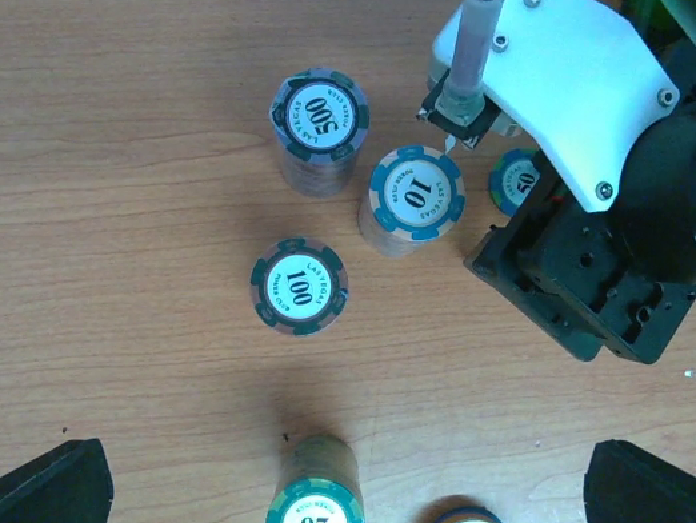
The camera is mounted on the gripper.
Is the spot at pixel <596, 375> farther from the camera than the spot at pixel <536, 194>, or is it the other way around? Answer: the spot at pixel <596, 375>
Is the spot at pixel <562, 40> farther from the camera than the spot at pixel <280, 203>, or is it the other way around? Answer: the spot at pixel <280, 203>
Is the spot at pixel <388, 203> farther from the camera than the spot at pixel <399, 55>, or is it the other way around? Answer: the spot at pixel <399, 55>
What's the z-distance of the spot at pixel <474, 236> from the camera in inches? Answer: ~11.3 in
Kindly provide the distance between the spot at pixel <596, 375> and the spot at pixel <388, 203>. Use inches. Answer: ~6.5 in
